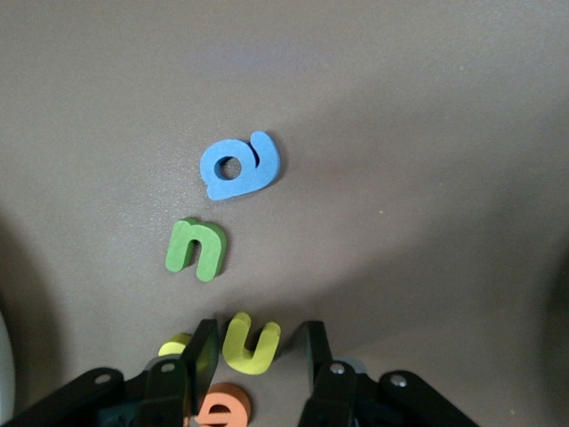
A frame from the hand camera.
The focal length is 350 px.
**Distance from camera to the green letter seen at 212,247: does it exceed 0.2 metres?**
nope

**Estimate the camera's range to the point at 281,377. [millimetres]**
161 millimetres or so.

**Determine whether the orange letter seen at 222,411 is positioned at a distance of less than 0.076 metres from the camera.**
nope

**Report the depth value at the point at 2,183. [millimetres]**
I'd say 163 millimetres.

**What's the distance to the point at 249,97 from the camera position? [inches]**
Looks like 6 inches.

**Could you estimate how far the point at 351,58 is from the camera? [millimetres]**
About 142 millimetres from the camera.

